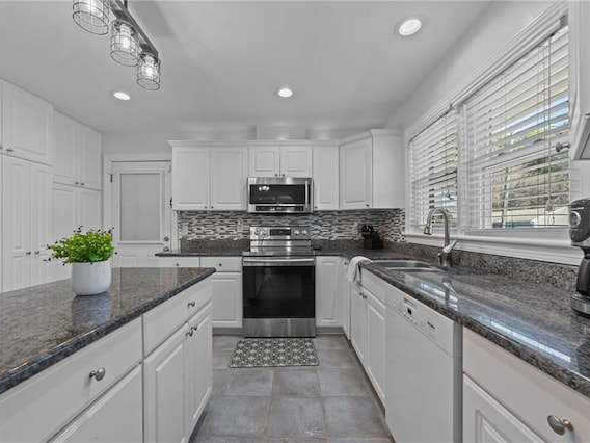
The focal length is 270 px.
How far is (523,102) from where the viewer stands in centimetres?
141

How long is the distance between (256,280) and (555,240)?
7.65 feet

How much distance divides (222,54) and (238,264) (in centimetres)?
195

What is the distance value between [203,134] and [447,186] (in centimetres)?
297

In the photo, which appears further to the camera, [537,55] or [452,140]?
[452,140]

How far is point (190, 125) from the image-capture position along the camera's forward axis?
3457 mm

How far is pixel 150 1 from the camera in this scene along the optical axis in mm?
1543

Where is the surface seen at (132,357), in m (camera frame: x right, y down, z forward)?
(-0.55, 0.46, 0.91)

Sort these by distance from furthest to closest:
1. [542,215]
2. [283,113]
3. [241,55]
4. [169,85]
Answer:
[283,113] > [169,85] > [241,55] > [542,215]

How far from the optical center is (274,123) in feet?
11.1

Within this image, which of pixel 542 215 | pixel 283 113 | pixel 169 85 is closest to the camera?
pixel 542 215

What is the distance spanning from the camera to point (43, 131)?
2696 mm

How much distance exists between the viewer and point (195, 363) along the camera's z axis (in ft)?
4.77

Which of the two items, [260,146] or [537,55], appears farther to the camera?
[260,146]

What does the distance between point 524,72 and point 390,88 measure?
1325 mm

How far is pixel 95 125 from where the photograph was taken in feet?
11.1

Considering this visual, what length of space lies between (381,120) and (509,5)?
6.22 ft

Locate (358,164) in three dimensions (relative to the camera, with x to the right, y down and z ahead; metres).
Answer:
(0.73, -0.65, 3.16)

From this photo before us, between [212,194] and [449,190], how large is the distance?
2.50 m

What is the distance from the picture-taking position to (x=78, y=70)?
2.23 m

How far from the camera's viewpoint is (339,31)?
71.9 inches

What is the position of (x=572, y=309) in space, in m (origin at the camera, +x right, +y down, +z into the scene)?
(0.84, 0.27, 0.85)

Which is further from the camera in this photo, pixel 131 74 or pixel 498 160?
pixel 131 74
